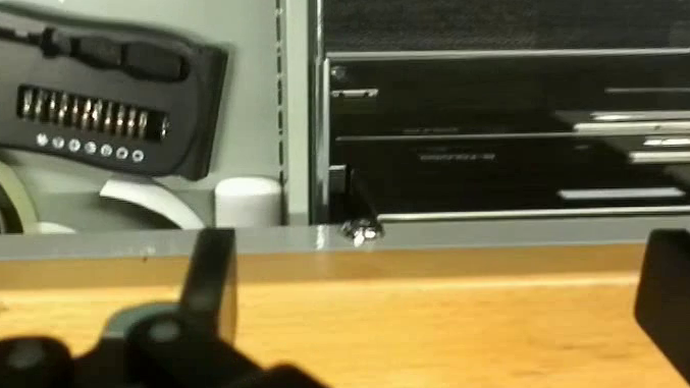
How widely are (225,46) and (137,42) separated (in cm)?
5.0

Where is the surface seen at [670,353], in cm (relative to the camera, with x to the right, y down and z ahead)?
(6.5, 3.2, 15.2)

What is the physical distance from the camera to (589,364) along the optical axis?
35.5 cm

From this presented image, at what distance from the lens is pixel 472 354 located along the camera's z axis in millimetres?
347

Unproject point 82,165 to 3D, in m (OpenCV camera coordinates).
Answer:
(-0.156, -0.017, 0.436)

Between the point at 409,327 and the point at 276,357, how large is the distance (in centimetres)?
6.2

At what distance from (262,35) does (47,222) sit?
0.562 ft

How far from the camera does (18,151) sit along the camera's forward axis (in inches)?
16.92

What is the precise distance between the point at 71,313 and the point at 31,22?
176 millimetres

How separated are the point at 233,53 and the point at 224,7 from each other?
0.026 meters

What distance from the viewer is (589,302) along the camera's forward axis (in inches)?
13.54

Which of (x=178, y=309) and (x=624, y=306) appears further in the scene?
(x=624, y=306)

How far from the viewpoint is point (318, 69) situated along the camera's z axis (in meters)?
0.417

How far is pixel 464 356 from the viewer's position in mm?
347

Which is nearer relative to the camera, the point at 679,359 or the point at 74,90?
the point at 679,359

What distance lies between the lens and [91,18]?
16.31 inches

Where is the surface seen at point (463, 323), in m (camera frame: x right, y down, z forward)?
(0.053, 0.059, 0.342)

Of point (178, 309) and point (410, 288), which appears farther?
point (410, 288)

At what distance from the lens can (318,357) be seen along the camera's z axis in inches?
13.29

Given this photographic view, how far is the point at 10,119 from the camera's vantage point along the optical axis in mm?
410

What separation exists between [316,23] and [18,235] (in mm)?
193
